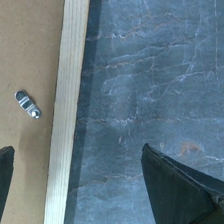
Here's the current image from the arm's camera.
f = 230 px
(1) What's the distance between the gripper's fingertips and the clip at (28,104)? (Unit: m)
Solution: 0.048
